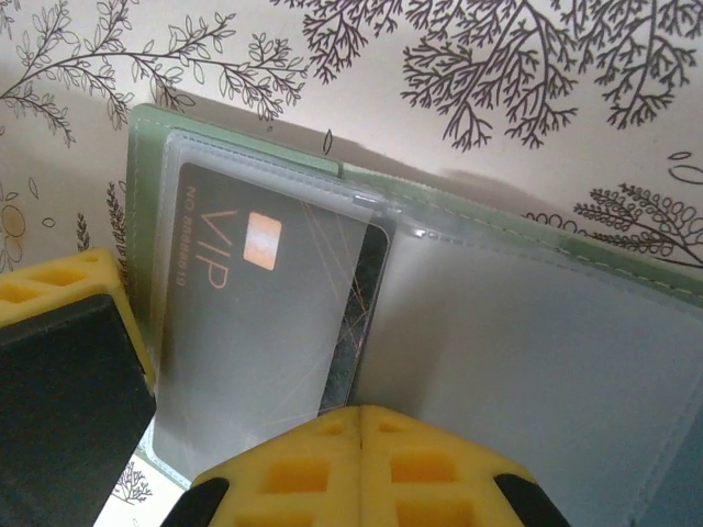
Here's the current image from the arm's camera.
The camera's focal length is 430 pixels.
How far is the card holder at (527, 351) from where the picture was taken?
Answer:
7.9 cm
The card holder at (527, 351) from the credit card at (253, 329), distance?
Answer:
6.2 cm
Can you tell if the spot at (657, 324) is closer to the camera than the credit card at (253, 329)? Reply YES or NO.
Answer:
YES
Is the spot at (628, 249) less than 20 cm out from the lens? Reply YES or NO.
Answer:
YES
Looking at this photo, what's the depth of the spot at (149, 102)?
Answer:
11.1 cm
